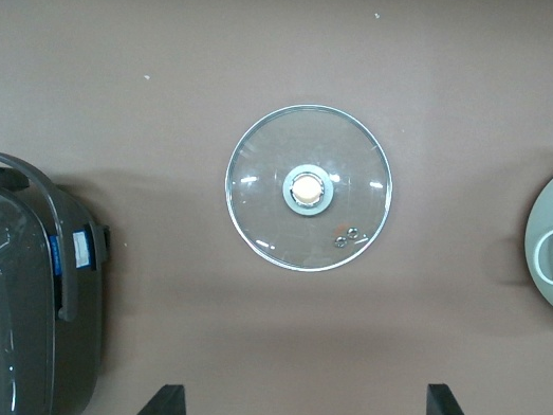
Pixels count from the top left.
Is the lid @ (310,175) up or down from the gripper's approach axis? up
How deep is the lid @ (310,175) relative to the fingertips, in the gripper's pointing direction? 411 millimeters
